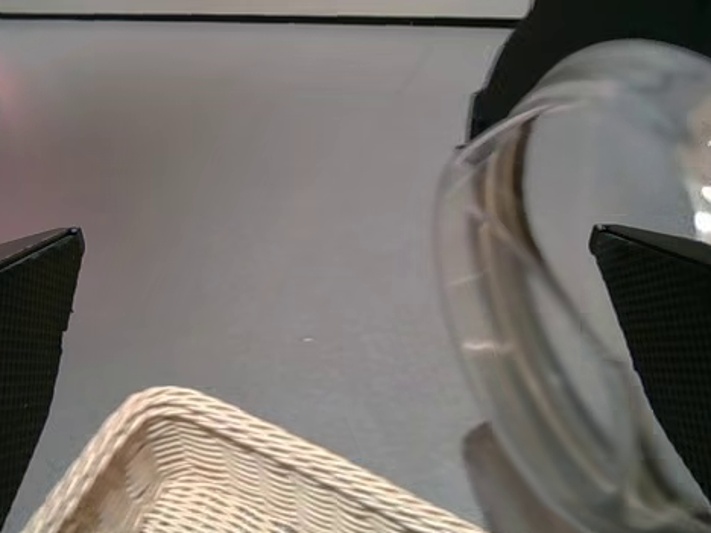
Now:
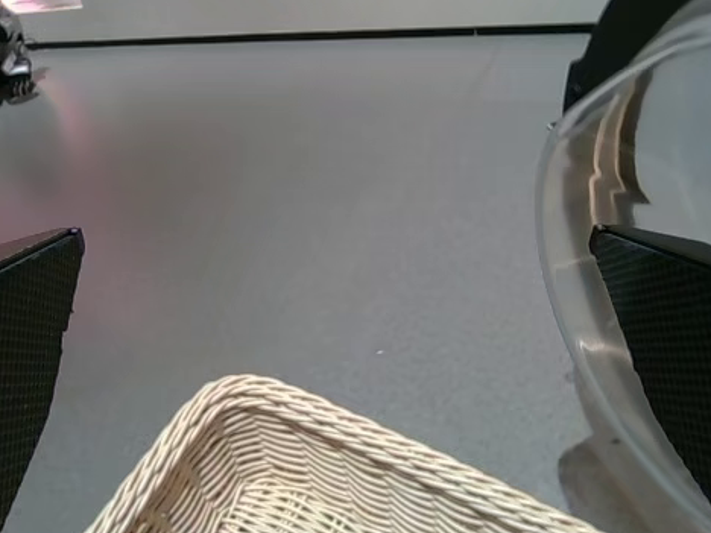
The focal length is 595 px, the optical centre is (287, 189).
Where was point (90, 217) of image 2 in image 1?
[30, 203]
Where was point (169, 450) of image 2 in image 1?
[96, 457]
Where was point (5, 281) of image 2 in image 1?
on the gripper
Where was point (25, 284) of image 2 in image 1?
on the gripper
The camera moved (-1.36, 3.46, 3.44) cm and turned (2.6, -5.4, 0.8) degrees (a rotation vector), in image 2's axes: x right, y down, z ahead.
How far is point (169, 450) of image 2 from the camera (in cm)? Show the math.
Match in image 1: (96, 457)
Lens distortion: small
Without the rotation = (96, 457) rotated by (-2.6, 5.4, -0.8) degrees = (157, 485)
Parallax in y = 485 − 450 = 35 px
Pixels from centre = 485 − 189 = 296 px
Depth = (focal length × move down − pixels from centre × move ahead) ÷ parallax = (595 × 3.46 − 296 × 3.44) ÷ 35 = (2058.7 − 1018.24) ÷ 35 = 1040.46 ÷ 35 = 29.7 cm
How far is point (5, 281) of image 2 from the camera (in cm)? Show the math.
Match in image 1: it moves with the camera, so can't triangulate
Depth ≈ 8.0 cm
